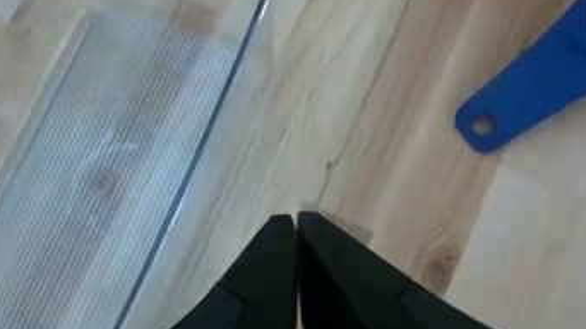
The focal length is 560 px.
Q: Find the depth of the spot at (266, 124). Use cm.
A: 31.1 cm.
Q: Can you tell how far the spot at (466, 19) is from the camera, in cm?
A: 31.5 cm.
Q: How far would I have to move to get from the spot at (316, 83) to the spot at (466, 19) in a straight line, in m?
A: 0.091 m.
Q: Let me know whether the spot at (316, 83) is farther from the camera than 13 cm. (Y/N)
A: Y.
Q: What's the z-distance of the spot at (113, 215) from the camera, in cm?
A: 30.6 cm.
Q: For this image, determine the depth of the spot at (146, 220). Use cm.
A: 30.4 cm.
